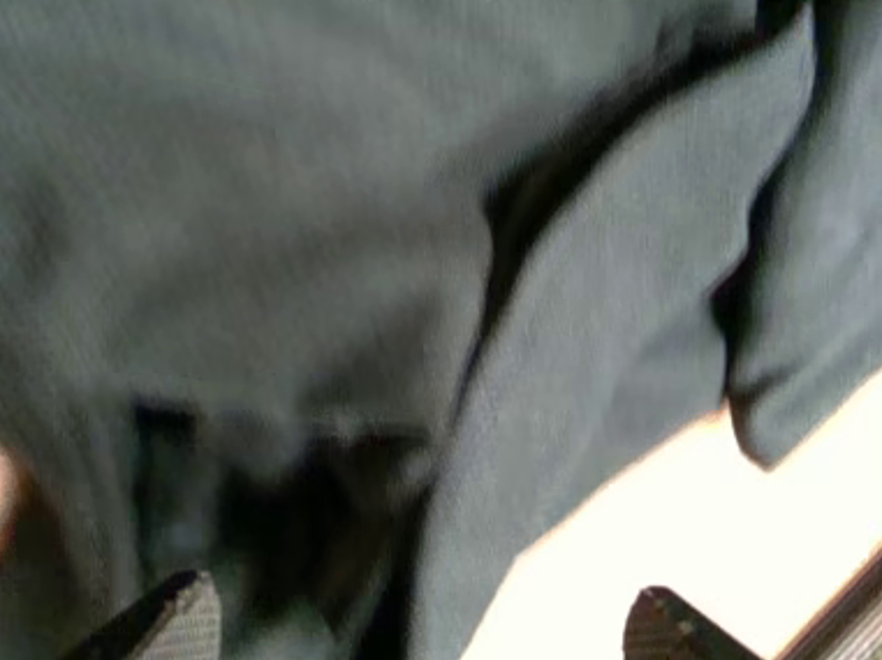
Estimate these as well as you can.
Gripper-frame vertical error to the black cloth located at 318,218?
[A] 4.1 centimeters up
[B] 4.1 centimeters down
A
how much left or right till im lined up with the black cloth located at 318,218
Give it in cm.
1.5 centimeters to the left
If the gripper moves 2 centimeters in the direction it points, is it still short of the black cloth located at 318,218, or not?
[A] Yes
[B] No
A
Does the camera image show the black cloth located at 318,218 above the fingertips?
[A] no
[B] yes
B
